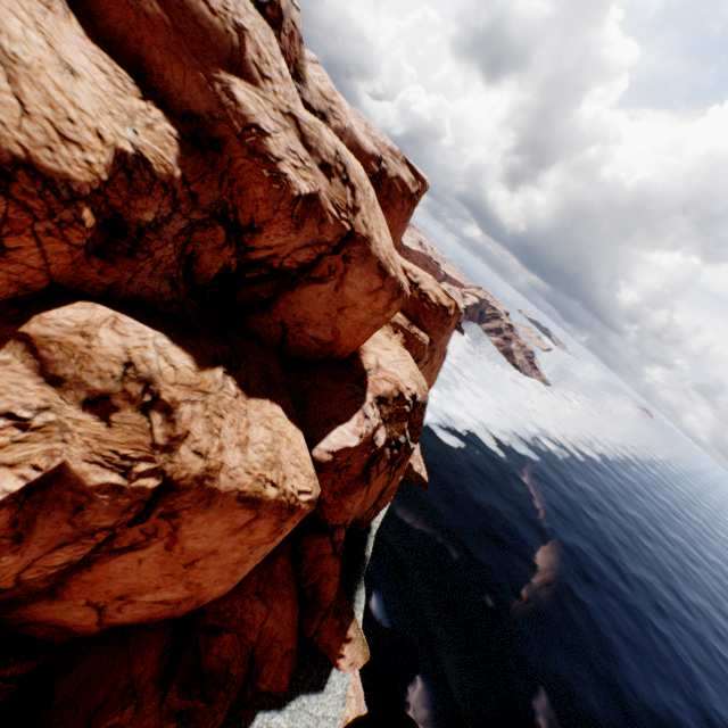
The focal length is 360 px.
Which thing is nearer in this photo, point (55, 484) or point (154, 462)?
point (55, 484)

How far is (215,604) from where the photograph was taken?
19.2 metres

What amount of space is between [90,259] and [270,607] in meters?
19.9

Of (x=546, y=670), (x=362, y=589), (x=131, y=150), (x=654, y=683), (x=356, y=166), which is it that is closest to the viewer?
(x=131, y=150)

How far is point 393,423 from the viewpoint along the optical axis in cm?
2725

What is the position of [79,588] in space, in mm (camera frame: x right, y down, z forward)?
(-11137, 8780, 14227)

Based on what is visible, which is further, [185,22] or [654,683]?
[654,683]

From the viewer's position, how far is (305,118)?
19781mm

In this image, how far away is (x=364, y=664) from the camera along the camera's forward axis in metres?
27.4

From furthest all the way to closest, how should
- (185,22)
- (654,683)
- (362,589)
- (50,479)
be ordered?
(654,683), (362,589), (185,22), (50,479)

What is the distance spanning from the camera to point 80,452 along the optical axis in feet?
36.3

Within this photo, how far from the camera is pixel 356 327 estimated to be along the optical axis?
1021 inches

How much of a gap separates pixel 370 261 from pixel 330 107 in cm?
1048

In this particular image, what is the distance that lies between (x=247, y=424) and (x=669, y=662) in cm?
7243

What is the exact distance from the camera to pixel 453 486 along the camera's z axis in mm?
52156

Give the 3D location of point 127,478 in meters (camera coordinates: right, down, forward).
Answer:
(-7.78, 3.77, 11.99)

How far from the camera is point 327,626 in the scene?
25.7 metres

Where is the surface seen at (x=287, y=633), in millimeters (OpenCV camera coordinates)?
(-4707, 16490, 22312)

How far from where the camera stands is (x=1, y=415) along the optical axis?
10.1 metres

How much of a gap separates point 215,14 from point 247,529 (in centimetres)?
2290

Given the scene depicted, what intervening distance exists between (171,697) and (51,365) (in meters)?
16.0

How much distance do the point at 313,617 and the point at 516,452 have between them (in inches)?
2430
